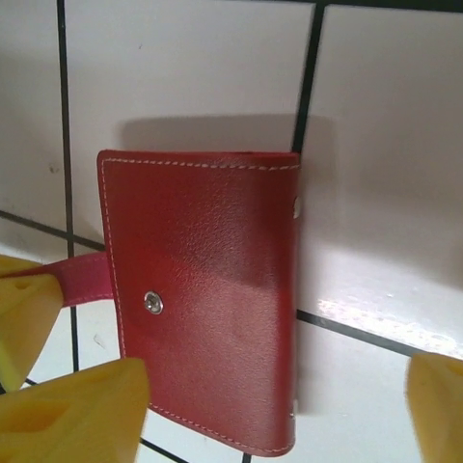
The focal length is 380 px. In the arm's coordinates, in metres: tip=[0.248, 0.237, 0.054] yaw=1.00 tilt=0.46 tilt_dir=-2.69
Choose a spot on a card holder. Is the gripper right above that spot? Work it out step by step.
Card holder: pixel (205, 289)
Spot straight below the gripper: (323, 307)
Error right in the picture ≈ -0.035 m
Error up in the picture ≈ 0.008 m
Picture right, in the arm's axes = (cos(yaw), sin(yaw)) = (cos(1.00), sin(1.00)) = (0.540, 0.841)
Picture up, in the arm's axes = (-sin(yaw), cos(yaw)) = (-0.841, 0.540)
Move = error right × picture right + error up × picture up = -0.035 × (0.540, 0.841) + 0.008 × (-0.841, 0.540) = (-0.026, -0.025) m
New position = tip + move = (0.248, 0.237) + (-0.026, -0.025) = (0.222, 0.212) m
Length of the move = √((-0.026)² + (-0.025)²) = 0.036 m
Lined up (within 0.02 m)? 0.036 ≥ 0.02, so no
